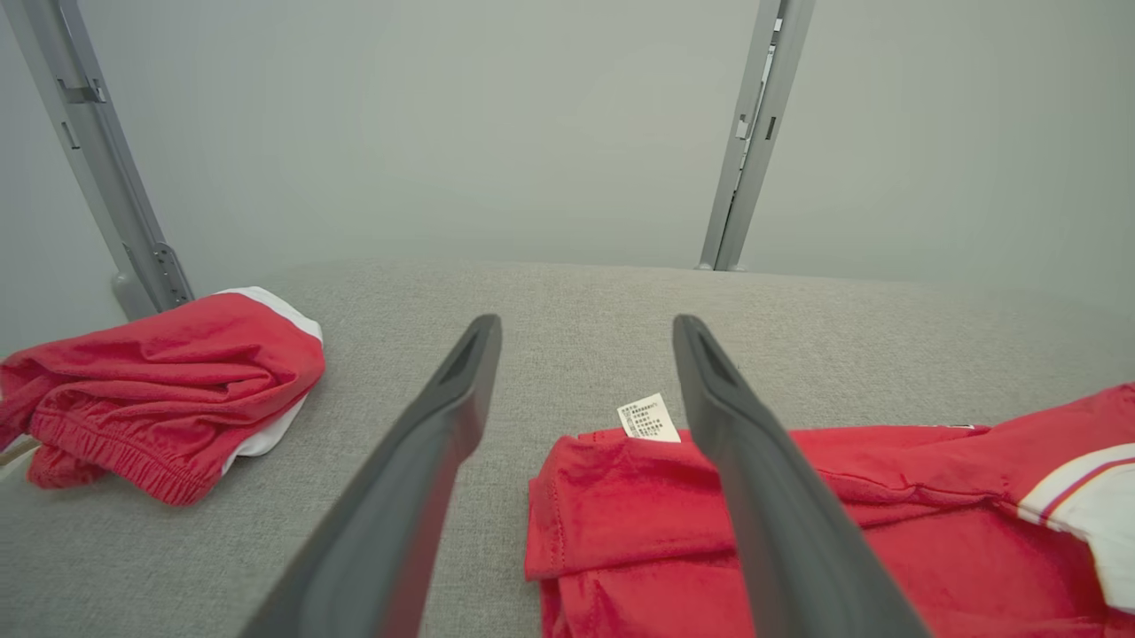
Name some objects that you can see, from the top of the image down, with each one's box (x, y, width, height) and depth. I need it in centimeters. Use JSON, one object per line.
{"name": "red folded garment", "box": [0, 287, 325, 218], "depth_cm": 21.0}
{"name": "red folded garment", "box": [525, 385, 610, 253], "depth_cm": 22.0}

